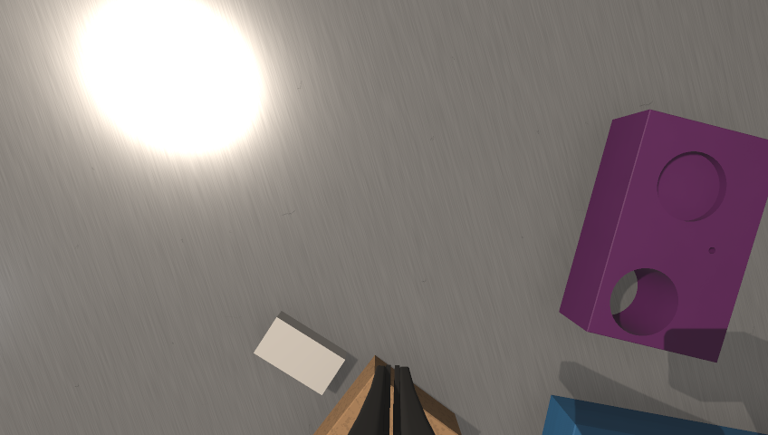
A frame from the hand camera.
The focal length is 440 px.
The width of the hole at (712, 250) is 0.4 cm.
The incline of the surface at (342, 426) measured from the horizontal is 1°.
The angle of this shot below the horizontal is 86°.
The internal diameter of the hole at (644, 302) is 4.5 cm.
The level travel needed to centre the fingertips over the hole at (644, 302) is 16.9 cm.
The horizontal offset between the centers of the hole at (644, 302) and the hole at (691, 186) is 7.9 cm.
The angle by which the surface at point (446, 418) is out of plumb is 0°.
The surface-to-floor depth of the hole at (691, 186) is 0.6 cm.
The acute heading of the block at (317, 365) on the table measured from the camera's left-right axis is 33°.
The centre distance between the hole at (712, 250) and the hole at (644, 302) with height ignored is 5.4 cm.
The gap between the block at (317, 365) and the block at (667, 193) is 16.2 cm.
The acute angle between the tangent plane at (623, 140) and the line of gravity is 0°.
